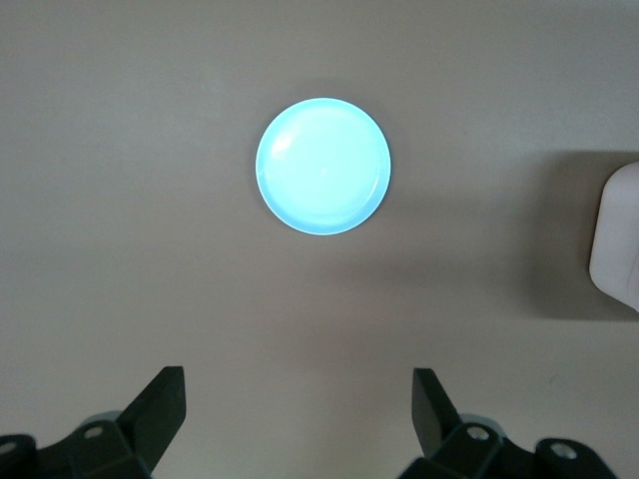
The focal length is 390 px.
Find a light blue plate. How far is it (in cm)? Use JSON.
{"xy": [322, 164], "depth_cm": 54.3}
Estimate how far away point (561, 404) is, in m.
0.631
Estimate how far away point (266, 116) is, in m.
0.535
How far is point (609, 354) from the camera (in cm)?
61.3
